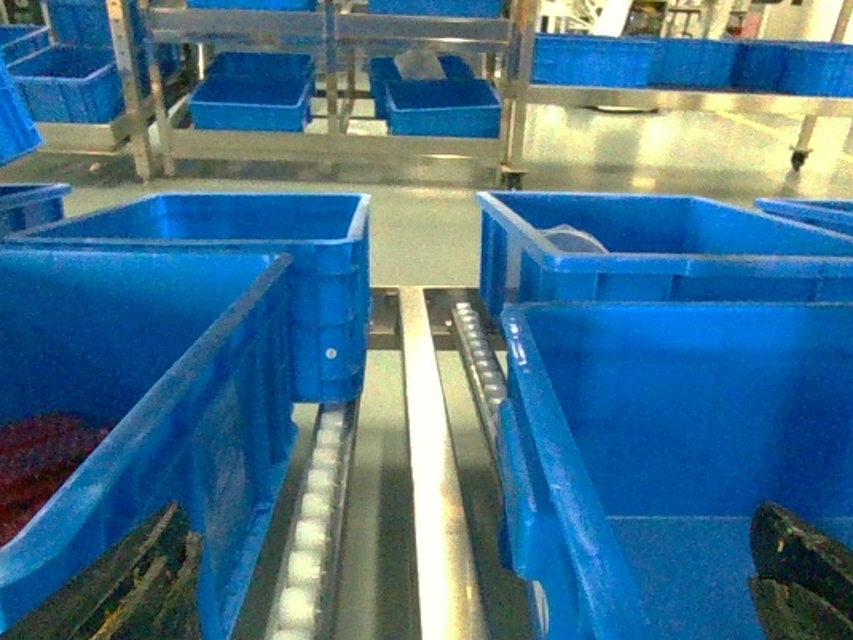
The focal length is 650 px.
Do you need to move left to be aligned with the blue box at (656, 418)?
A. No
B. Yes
A
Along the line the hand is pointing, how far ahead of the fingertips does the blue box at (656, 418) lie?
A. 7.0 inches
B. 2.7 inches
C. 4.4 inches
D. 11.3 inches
D
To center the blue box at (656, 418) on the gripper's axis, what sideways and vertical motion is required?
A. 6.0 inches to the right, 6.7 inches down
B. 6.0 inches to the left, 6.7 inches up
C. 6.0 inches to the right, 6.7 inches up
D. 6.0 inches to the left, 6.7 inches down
A
